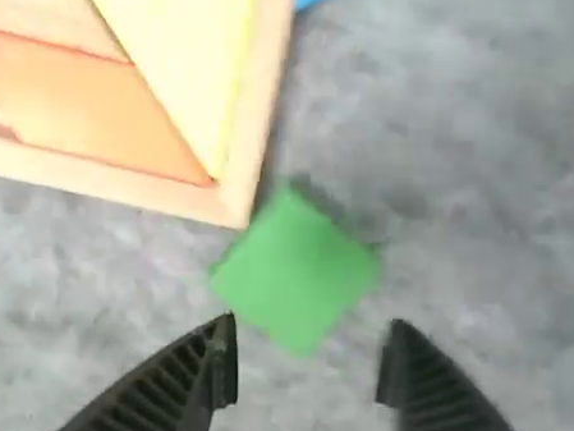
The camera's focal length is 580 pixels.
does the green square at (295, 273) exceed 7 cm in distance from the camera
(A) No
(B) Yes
B
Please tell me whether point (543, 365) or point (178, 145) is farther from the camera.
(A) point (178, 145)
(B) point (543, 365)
B
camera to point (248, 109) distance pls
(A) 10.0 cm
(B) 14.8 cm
B
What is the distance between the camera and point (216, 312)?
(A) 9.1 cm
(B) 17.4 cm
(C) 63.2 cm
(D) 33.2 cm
B
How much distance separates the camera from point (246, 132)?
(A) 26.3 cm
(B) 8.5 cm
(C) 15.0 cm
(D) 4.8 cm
C
